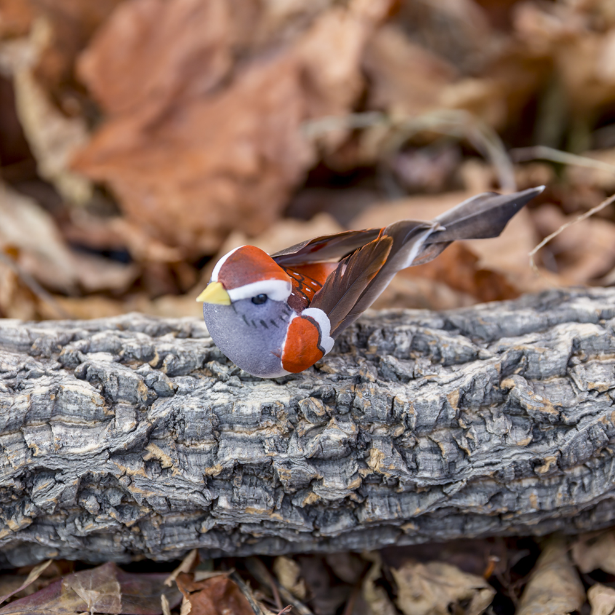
Prompt: Find the distance between the bird figurine at (327, 282) and the camera. (in cm) No need to be exact. Don't use digits.
Response: twenty-one centimetres

